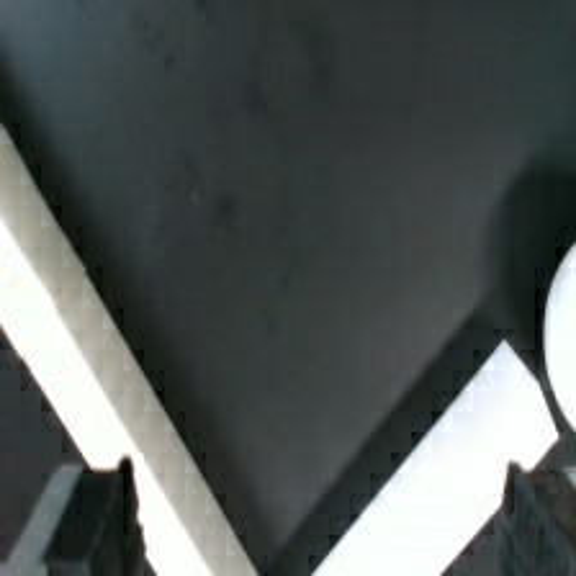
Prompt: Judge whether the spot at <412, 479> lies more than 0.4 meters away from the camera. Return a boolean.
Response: false

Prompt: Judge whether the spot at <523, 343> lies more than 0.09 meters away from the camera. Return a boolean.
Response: true

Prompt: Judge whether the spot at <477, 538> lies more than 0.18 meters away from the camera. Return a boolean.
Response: true

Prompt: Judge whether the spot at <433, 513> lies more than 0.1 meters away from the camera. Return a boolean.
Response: true

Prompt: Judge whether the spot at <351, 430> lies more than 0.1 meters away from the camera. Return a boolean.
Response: true

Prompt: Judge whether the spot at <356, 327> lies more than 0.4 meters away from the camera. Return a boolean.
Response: false

